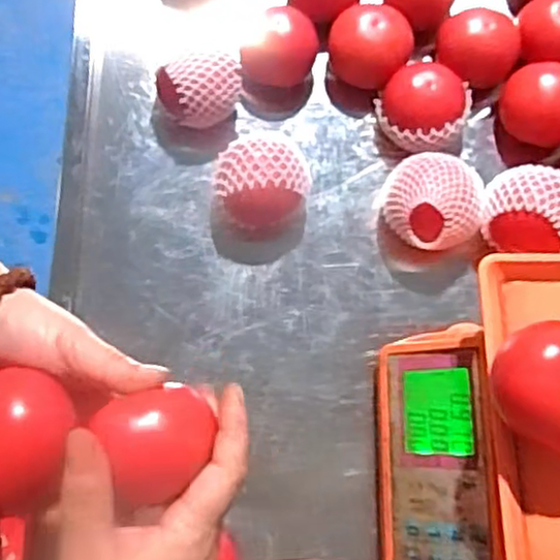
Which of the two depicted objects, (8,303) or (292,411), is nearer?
(8,303)

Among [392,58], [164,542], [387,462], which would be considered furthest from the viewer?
[392,58]

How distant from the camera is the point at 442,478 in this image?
0.486 metres

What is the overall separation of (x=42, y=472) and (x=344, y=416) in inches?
10.57

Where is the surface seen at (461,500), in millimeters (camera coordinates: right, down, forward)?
(114, 139, 475)

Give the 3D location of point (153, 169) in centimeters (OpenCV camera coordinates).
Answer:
(-10.7, -9.3, 58.9)

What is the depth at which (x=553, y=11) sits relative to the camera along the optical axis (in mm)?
589

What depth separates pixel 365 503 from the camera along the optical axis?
53.7cm

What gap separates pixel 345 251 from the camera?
1.899ft

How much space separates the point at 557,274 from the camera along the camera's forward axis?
0.456 meters

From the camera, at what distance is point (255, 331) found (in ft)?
1.843

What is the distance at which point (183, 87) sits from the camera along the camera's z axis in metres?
0.546

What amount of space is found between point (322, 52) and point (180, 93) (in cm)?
13.2

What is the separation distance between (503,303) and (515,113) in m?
0.207

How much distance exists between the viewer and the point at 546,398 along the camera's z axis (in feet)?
1.277

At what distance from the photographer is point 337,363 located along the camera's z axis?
1.835ft

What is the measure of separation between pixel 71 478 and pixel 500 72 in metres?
0.470

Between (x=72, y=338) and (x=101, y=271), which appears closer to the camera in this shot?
(x=72, y=338)

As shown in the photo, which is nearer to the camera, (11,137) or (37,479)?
(37,479)

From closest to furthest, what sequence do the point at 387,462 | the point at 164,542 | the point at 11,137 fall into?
1. the point at 164,542
2. the point at 387,462
3. the point at 11,137

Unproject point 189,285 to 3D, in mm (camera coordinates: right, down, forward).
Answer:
(-72, 4, 568)

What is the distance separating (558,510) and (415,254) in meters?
0.240

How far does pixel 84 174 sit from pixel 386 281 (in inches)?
10.31
